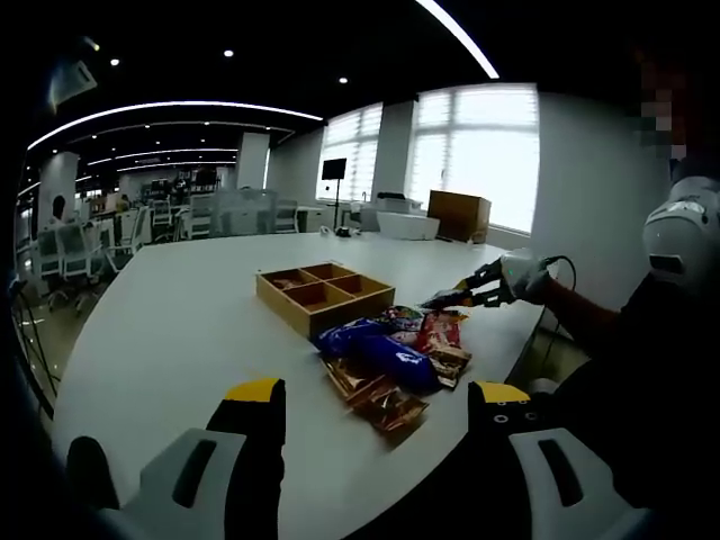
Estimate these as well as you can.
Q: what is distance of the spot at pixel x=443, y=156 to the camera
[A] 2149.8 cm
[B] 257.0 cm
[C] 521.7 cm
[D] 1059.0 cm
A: B
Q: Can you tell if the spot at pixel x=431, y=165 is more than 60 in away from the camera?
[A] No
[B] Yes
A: B
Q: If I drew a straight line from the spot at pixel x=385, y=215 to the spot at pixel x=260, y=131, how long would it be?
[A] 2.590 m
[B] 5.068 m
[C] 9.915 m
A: B
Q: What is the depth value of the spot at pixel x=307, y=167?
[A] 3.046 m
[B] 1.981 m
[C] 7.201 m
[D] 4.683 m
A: D
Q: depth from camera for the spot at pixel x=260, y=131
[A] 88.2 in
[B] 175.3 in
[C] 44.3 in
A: B
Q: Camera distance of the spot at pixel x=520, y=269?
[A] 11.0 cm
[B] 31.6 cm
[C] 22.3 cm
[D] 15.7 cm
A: B
